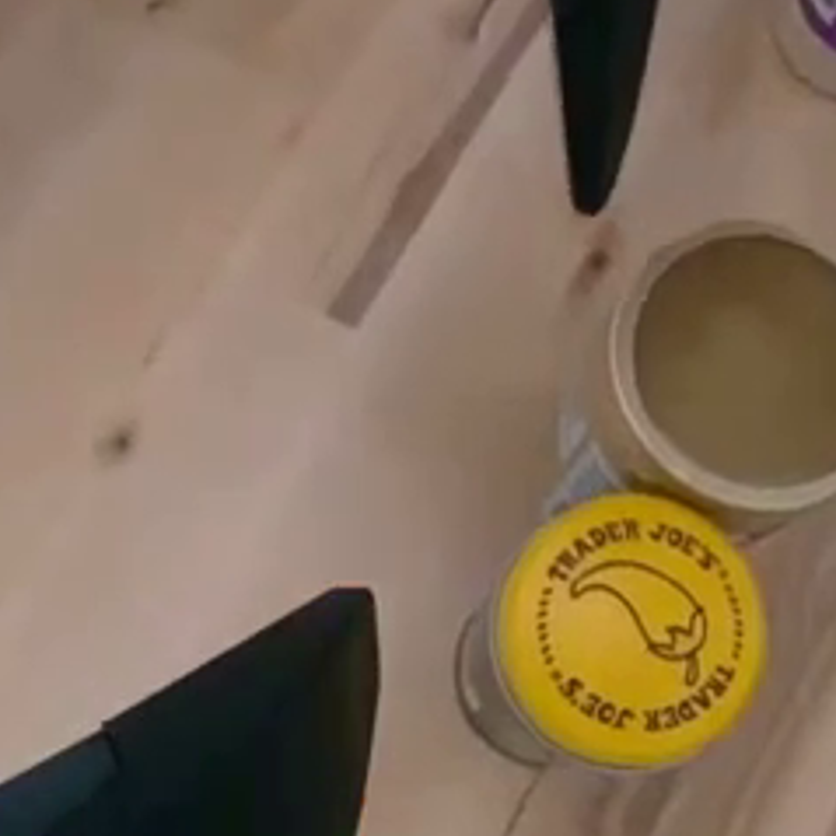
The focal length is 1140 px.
depth of the yellow lid located at (631, 624)
Answer:
about 0.199 metres
Measured side to side, is the yellow lid located at (631, 624) larger than 0.098 metres?
Answer:
no
